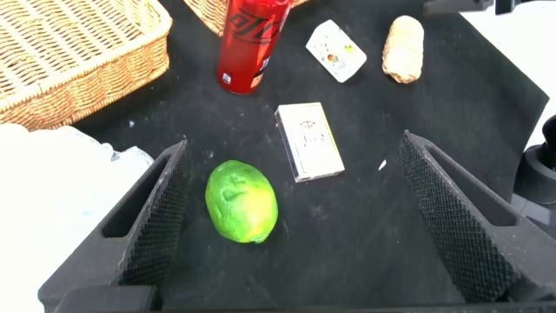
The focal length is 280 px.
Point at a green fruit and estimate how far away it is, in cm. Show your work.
Pixel: (240, 196)
Edge pixels: (227, 161), (254, 241)
Span in pixels = sqrt((254 - 227)^2 + (241 - 161)^2) = 84 px
Real span ≈ 7.9 cm
Distance = focal length * real span / span in pixels = 280 * 7.9 / 84 = 26.3 cm
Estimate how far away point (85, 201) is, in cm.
18.4
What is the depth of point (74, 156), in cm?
18.8
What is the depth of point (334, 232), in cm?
32.6
